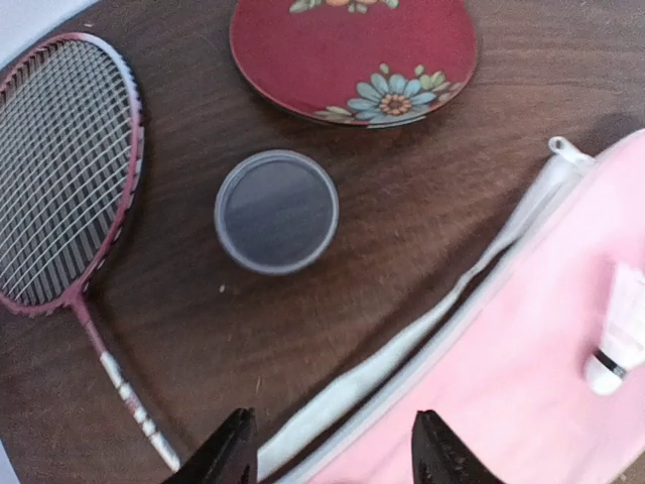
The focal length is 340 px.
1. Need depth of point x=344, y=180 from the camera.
Estimated at 185 millimetres.
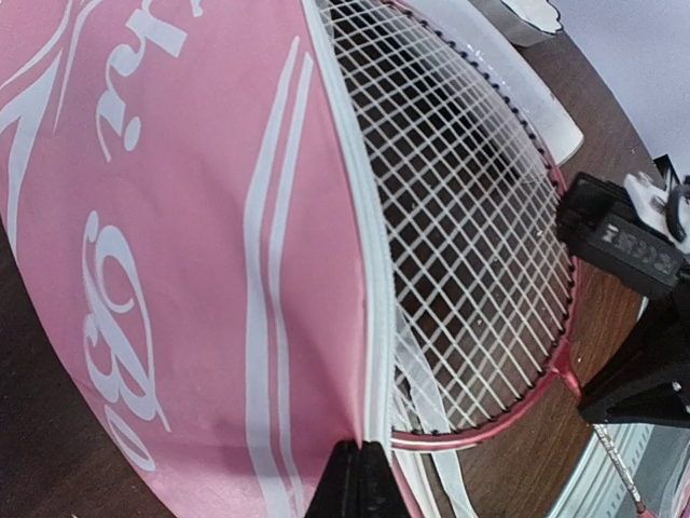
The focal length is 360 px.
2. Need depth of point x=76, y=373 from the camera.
Estimated at 139 millimetres.
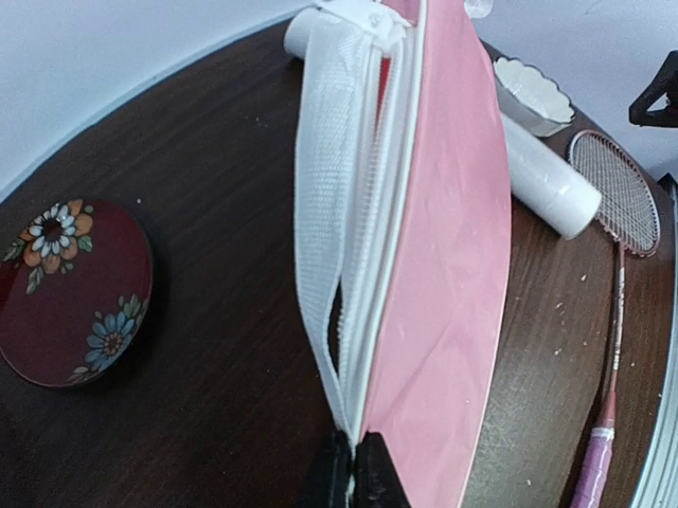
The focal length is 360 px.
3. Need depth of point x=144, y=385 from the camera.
Estimated at 215 millimetres.
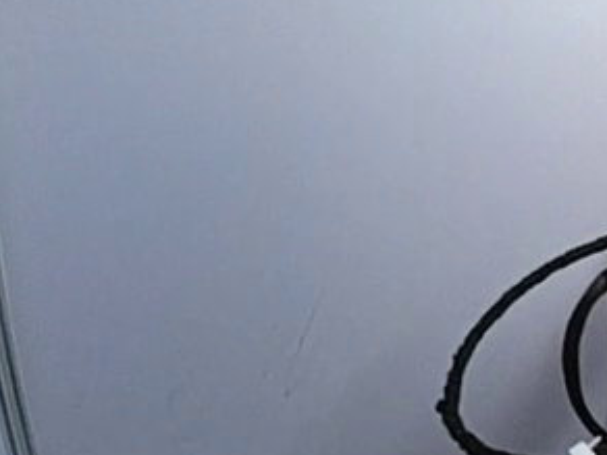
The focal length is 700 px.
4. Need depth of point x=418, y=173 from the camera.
Estimated at 674 millimetres.
